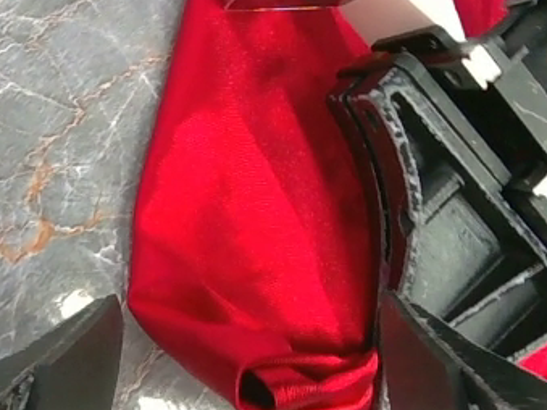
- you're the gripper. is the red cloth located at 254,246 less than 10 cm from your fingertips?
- yes
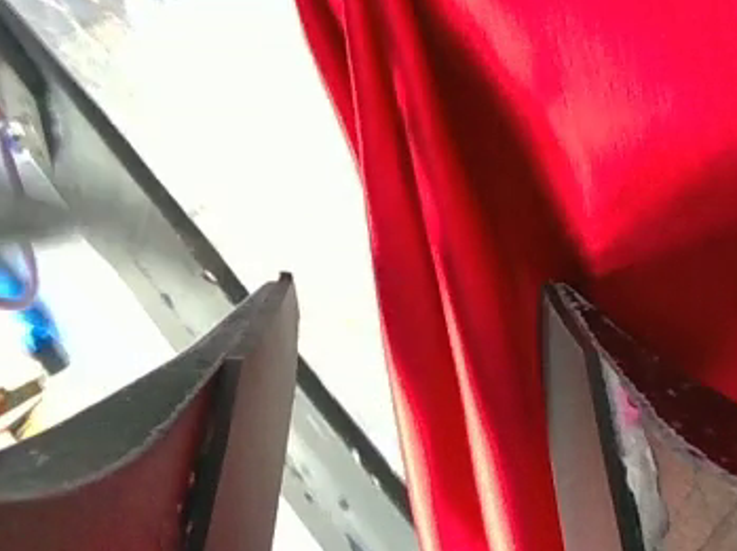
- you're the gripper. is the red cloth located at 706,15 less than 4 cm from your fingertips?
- no
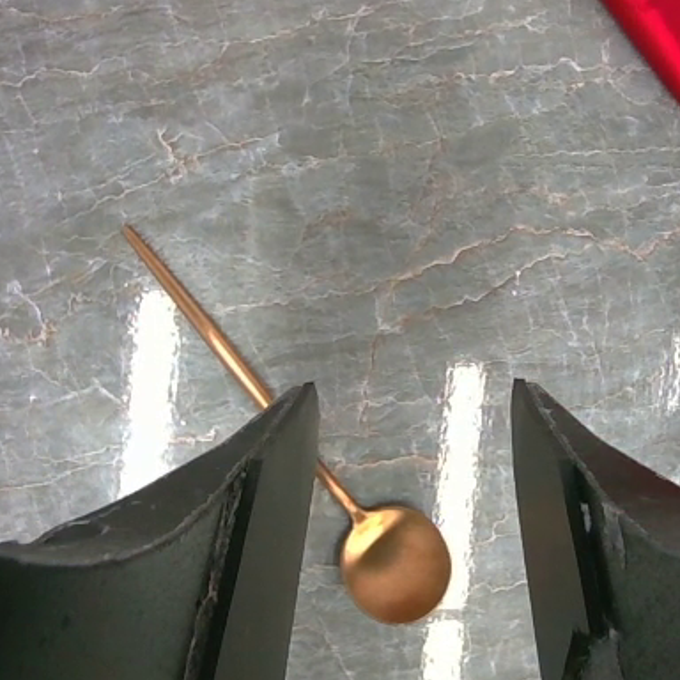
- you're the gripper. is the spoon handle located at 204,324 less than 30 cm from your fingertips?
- yes
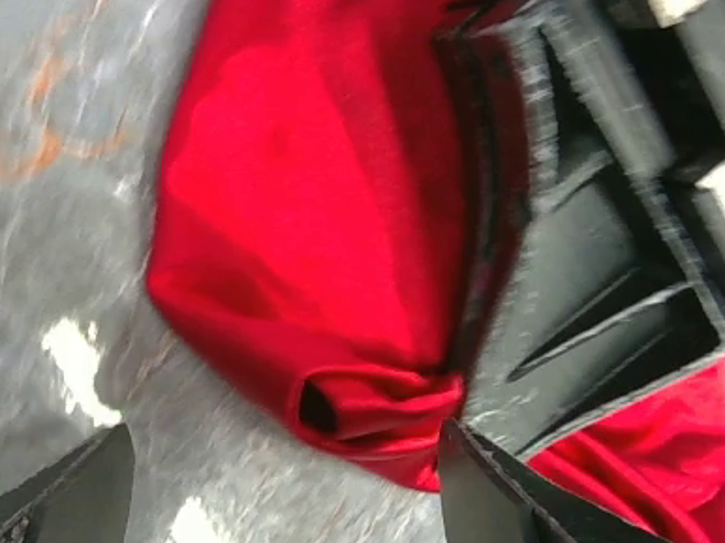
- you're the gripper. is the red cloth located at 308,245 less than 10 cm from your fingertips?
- yes
